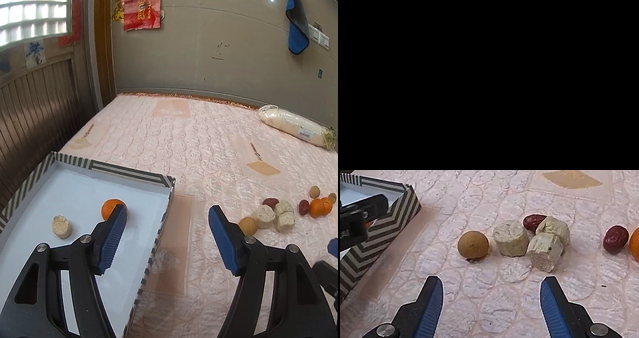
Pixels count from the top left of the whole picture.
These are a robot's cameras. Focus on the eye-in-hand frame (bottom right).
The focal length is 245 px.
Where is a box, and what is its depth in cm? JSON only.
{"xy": [374, 233], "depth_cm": 24.9}
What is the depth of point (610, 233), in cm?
20.0
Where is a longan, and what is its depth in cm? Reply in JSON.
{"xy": [473, 244], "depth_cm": 21.7}
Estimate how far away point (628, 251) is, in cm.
19.8
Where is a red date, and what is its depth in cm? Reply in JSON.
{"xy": [533, 222], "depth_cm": 22.8}
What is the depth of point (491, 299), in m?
0.196
